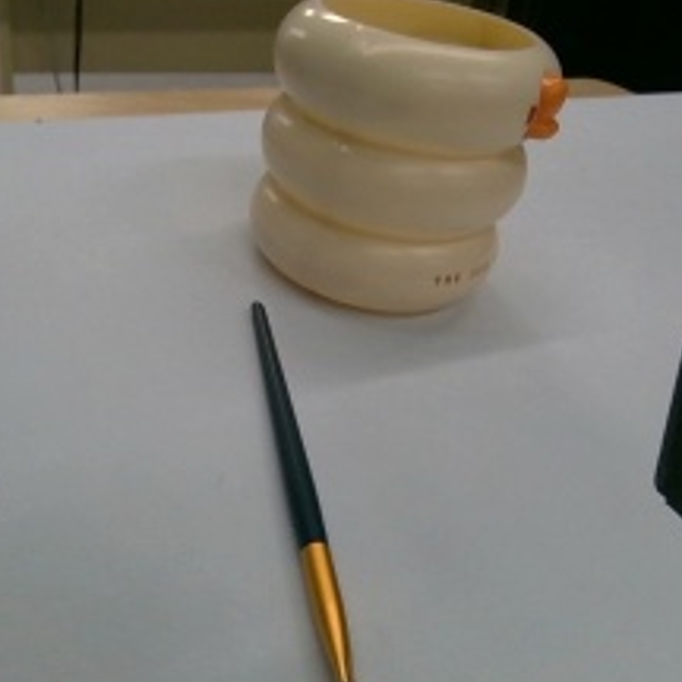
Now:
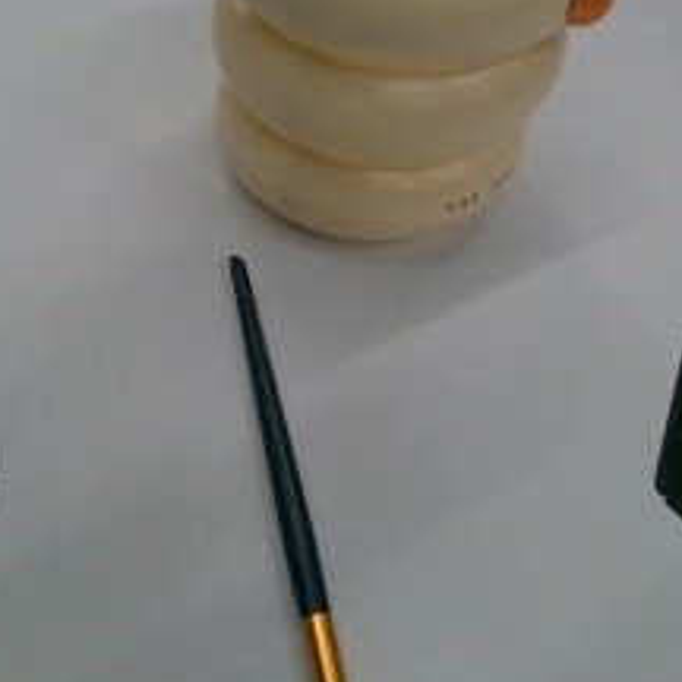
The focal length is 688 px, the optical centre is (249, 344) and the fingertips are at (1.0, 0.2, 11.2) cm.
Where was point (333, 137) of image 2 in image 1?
[351, 203]
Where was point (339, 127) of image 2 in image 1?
[356, 195]
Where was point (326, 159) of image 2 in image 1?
[342, 227]
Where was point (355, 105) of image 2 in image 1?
[370, 177]
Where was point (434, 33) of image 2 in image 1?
[434, 116]
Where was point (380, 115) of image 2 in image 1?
[388, 187]
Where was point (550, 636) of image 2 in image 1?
[537, 603]
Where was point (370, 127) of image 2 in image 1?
[381, 195]
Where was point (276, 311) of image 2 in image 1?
[288, 346]
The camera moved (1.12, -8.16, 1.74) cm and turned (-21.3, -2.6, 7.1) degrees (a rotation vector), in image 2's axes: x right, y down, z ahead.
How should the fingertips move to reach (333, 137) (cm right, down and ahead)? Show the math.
In image 1: (351, 203)
Lens distortion: small
With the camera's turn undone = (351, 203) rotated by (21.3, 2.6, -7.1) degrees = (364, -120)
Parallax in y = -120 - 137 = -257 px
Pixels from centre = -120 - 344 = -464 px
Depth = (focal length * move down - pixels from centre * move ahead) / parallax = (688 * (-8.16) - (-464) * 1.74) / (-257) = (-5614.08 - (-807.36)) / (-257) = -4806.72 / (-257) = 18.7 cm
Right of the camera = (x - centre x) * depth / focal length = (333 - 249) * 18.7 / 688 = 2.3 cm
Down from the camera = (y - centre y) * depth / focal length = (137 - 344) * 18.7 / 688 = -5.6 cm
Offset = (right, down, depth) - fingertips = (2.3, -5.6, 18.7) - (1.0, 0.2, 11.2) = (1.3, -5.8, 7.5) cm
Between the fingers? no
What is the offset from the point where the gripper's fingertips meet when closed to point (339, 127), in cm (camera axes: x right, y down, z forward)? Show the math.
In image 1: (356, 195)
Lens distortion: small
With the camera's turn undone = (356, 195) rotated by (21.3, 2.6, -7.1) degrees = (370, -132)
Parallax in y = -132 - 127 = -259 px
Pixels from centre = -132 - 344 = -476 px
Depth = (focal length * move down - pixels from centre * move ahead) / parallax = (688 * (-8.16) - (-476) * 1.74) / (-259) = (-5614.08 - (-828.24)) / (-259) = -4785.84 / (-259) = 18.5 cm
Right of the camera = (x - centre x) * depth / focal length = (339 - 249) * 18.5 / 688 = 2.4 cm
Down from the camera = (y - centre y) * depth / focal length = (127 - 344) * 18.5 / 688 = -5.8 cm
Offset = (right, down, depth) - fingertips = (2.4, -5.8, 18.5) - (1.0, 0.2, 11.2) = (1.4, -6.0, 7.3) cm
Between the fingers? no
